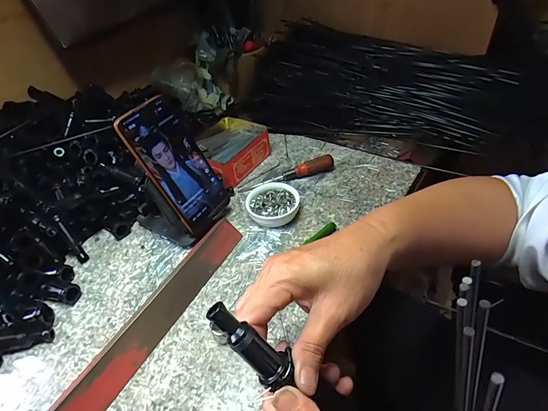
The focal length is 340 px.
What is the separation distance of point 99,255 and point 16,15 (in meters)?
0.416

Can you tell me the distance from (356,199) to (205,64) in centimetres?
50.7

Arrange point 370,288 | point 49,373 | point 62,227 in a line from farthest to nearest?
point 62,227
point 49,373
point 370,288

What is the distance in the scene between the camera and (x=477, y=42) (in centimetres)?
76.6

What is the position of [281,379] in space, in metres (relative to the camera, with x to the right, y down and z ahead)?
(0.005, 0.111, 0.218)

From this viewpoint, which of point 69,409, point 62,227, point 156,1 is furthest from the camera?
point 156,1

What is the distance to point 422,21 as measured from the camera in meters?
0.722

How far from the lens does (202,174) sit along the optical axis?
1.486 feet

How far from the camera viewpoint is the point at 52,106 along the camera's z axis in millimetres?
594

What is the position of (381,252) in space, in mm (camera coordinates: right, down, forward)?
(77, 33, 244)

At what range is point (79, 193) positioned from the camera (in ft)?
1.508

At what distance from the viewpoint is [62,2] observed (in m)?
0.521

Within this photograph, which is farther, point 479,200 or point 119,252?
point 119,252

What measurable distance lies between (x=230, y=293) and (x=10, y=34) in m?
0.546

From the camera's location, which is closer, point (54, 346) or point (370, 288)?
point (370, 288)

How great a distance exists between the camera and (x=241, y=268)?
0.419 metres

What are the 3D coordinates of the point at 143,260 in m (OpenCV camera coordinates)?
(-0.171, 0.072, 0.447)

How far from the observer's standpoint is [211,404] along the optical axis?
12.14 inches

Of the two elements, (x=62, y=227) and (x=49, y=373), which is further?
(x=62, y=227)

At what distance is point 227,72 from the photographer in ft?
2.423

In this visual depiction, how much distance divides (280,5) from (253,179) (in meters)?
0.636

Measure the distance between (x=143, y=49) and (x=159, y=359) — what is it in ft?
2.361

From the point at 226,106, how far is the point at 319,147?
0.993ft
